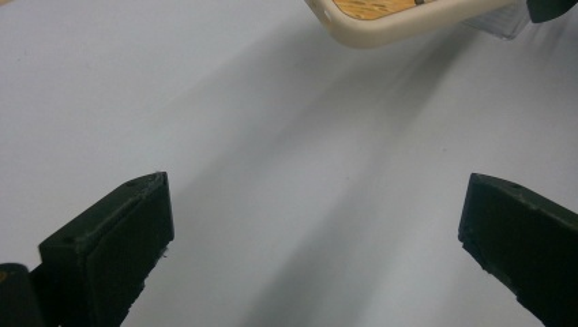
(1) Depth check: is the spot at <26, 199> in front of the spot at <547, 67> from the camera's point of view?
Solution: Yep
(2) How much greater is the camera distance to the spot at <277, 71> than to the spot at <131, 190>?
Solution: 157 millimetres
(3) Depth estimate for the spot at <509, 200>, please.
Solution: 67 millimetres
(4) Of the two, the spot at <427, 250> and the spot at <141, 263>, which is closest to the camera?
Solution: The spot at <141, 263>
